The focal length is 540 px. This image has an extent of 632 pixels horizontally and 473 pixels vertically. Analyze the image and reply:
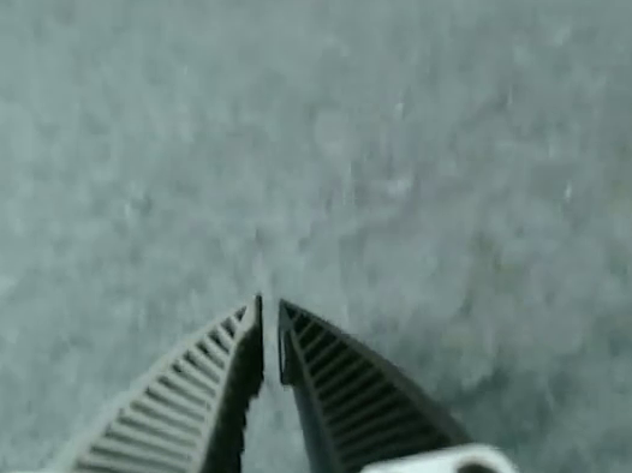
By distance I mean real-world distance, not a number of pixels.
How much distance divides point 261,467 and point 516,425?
8.1 cm

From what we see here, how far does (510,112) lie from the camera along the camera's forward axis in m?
0.246

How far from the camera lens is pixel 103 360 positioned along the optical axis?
19.5 cm

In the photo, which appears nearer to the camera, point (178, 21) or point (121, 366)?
point (121, 366)

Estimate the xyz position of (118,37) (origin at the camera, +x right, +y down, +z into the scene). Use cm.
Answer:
(-11.0, -11.0, 30.0)

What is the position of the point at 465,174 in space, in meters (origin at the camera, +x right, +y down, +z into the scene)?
(0.063, -0.026, 0.228)

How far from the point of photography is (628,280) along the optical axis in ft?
0.647

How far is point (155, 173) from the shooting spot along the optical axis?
24.2cm

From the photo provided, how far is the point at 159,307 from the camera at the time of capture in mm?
205

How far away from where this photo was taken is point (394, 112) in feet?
0.824

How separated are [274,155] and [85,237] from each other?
0.283 feet

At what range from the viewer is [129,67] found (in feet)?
0.933

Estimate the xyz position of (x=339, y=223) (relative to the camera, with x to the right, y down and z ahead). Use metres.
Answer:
(0.009, -0.005, 0.219)

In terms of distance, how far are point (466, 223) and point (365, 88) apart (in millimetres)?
89

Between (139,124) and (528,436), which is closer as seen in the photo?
(528,436)

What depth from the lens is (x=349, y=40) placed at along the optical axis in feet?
0.923

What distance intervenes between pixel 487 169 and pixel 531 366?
0.085 m

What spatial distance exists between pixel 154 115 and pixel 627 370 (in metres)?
0.224

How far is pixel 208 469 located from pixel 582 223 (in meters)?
0.181

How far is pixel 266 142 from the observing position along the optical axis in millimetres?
247
